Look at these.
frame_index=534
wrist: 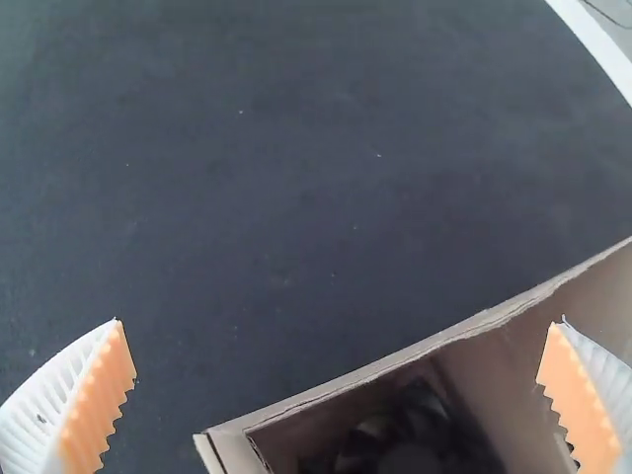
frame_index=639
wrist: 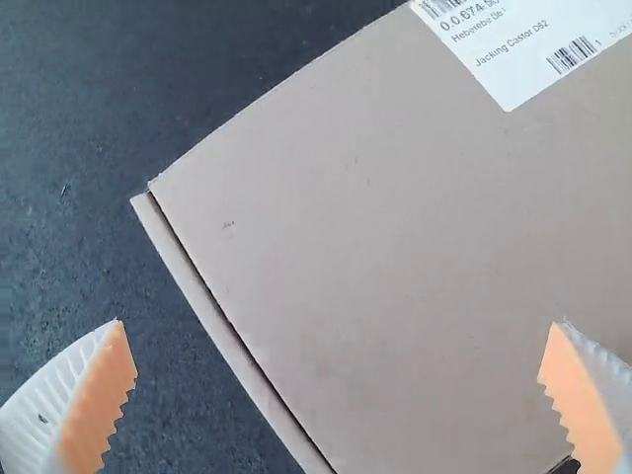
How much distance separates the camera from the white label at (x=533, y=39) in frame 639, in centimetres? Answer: I'd say 14.0 centimeters.
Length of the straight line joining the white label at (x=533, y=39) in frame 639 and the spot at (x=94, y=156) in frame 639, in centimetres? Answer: approx 22.0 centimeters
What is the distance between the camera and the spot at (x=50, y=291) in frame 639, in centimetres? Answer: 24.5 centimeters.
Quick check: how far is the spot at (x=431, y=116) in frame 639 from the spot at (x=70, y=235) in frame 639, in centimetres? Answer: The distance is about 19.9 centimeters.
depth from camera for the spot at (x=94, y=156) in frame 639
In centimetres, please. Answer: Close to 25.7 centimeters.
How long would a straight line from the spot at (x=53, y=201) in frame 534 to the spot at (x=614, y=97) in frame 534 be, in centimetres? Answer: That's roughly 65.5 centimeters.
